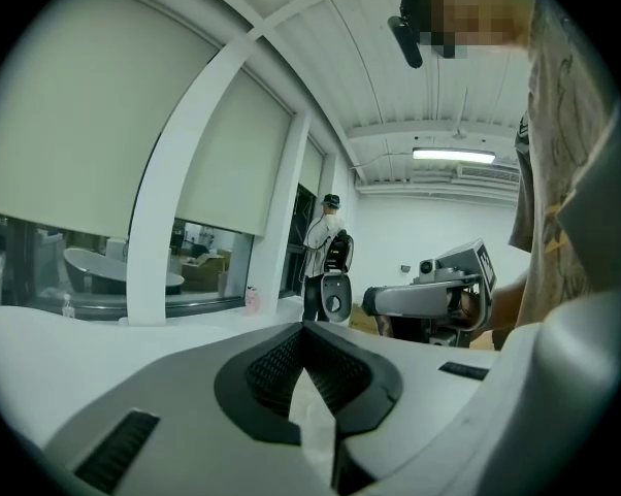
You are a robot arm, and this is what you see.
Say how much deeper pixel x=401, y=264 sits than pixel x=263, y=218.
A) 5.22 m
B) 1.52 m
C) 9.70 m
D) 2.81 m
B) 1.52 m
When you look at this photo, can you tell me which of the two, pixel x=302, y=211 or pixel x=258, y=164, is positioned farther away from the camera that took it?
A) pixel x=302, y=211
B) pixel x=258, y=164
A) pixel x=302, y=211
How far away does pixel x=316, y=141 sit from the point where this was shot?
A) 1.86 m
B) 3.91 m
A) 1.86 m
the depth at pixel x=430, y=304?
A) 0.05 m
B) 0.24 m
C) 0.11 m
C) 0.11 m
